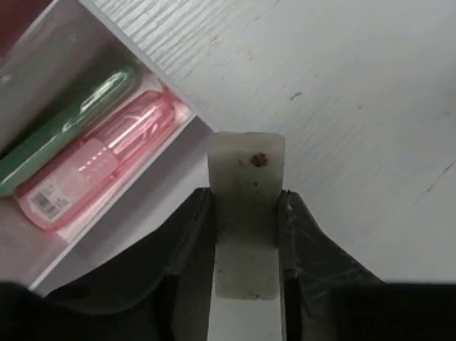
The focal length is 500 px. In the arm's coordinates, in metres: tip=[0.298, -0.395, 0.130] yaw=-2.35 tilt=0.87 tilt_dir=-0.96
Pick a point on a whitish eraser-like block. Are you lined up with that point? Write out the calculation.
Whitish eraser-like block: pixel (245, 162)
Where the gripper would land, going straight down: (247, 203)
Error right in the picture ~ -0.002 m
Error up in the picture ~ 0.013 m
Picture right, in the arm's axes = (cos(yaw), sin(yaw)) = (cos(-2.35), sin(-2.35)) = (-0.703, -0.711)
Picture up, in the arm's axes = (-sin(yaw), cos(yaw)) = (0.711, -0.703)
Move = error right * picture right + error up * picture up = -0.002 * (-0.703, -0.711) + 0.013 * (0.711, -0.703) = (0.011, -0.008) m
New position = tip + move = (0.298, -0.395) + (0.011, -0.008) = (0.309, -0.403) m
Distance to move = sqrt(0.011**2 + (-0.008)**2) = 0.014 m
Lined up (within 0.02 m)? 0.014 < 0.02, so yes
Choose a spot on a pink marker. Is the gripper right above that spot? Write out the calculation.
Pink marker: pixel (80, 173)
Where the gripper would land, going straight down: (247, 203)
Error right in the picture ~ -0.063 m
Error up in the picture ~ 0.003 m
Picture right, in the arm's axes = (cos(yaw), sin(yaw)) = (cos(-2.35), sin(-2.35)) = (-0.703, -0.711)
Picture up, in the arm's axes = (-sin(yaw), cos(yaw)) = (0.711, -0.703)
Move = error right * picture right + error up * picture up = -0.063 * (-0.703, -0.711) + 0.003 * (0.711, -0.703) = (0.046, 0.043) m
New position = tip + move = (0.298, -0.395) + (0.046, 0.043) = (0.344, -0.352) m
Distance to move = sqrt(0.046**2 + 0.043**2) = 0.063 m
Lined up (within 0.02 m)? 0.063 >= 0.02, so no
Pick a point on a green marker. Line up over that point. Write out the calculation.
Green marker: pixel (47, 141)
Where the gripper would land, going straight down: (247, 203)
Error right in the picture ~ -0.076 m
Error up in the picture ~ 0.017 m
Picture right, in the arm's axes = (cos(yaw), sin(yaw)) = (cos(-2.35), sin(-2.35)) = (-0.703, -0.711)
Picture up, in the arm's axes = (-sin(yaw), cos(yaw)) = (0.711, -0.703)
Move = error right * picture right + error up * picture up = -0.076 * (-0.703, -0.711) + 0.017 * (0.711, -0.703) = (0.066, 0.042) m
New position = tip + move = (0.298, -0.395) + (0.066, 0.042) = (0.364, -0.353) m
Distance to move = sqrt(0.066**2 + 0.042**2) = 0.078 m
Lined up already (within 0.02 m)? 0.078 >= 0.02, so no
